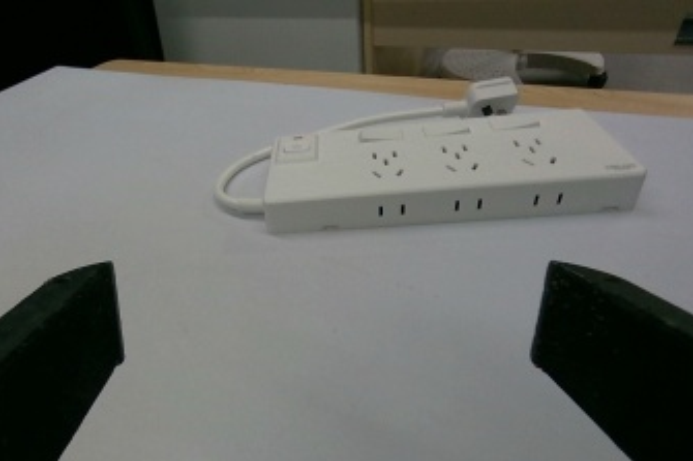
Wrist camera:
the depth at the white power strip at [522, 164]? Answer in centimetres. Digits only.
26.3
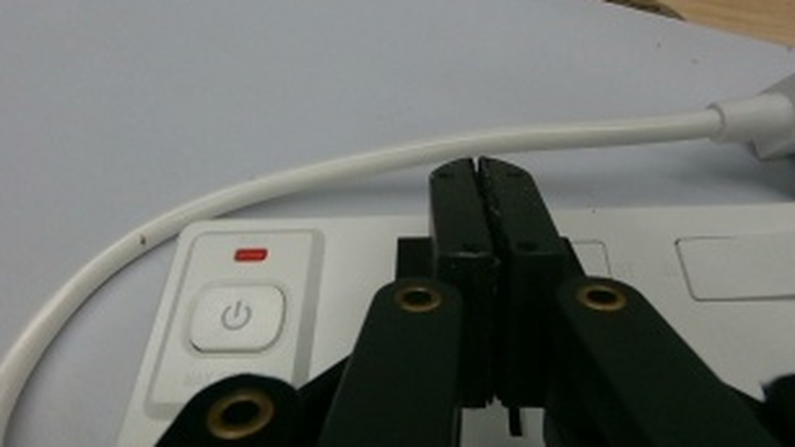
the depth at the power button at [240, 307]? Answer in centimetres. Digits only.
11.0
